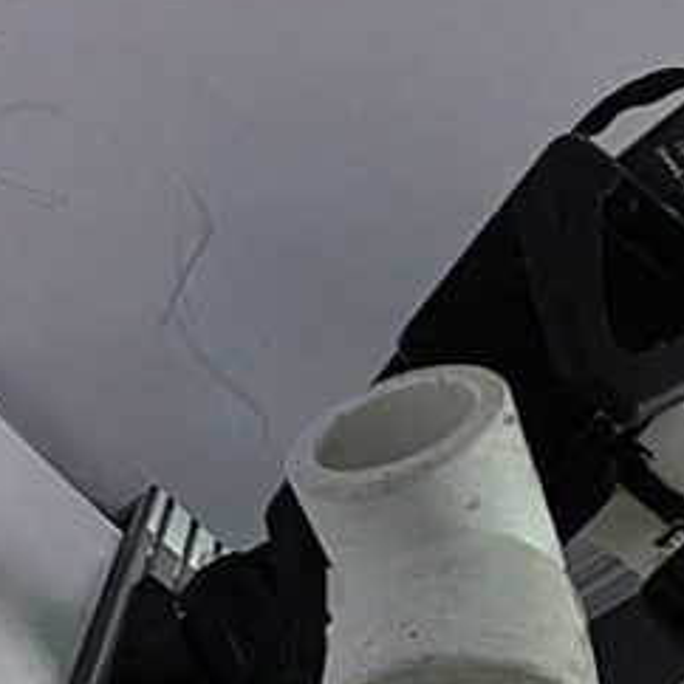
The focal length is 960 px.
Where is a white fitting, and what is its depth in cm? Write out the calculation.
Pixel: (414, 479)
Endpoints: (327, 604), (573, 585)
Apparent size = sqrt((573 - 327)^2 + (604 - 585)^2) = 247 px
Physical size: about 3.1 cm
Depth = focal length * physical size / apparent size = 960 * 3.1 / 247 = 12.0 cm
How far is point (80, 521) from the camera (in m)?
0.69
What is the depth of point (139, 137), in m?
0.62
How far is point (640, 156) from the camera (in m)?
0.29
